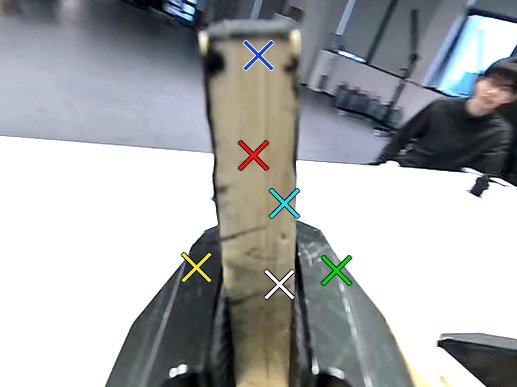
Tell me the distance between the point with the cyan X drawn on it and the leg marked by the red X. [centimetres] approximately 1.0 cm
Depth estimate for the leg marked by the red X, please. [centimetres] approximately 5.4 cm
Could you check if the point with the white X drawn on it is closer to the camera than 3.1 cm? no
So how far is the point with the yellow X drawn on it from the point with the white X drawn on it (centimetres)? approximately 1.9 cm
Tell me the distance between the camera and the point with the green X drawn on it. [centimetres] approximately 6.4 cm
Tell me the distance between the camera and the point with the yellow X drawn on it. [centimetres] approximately 6.8 cm
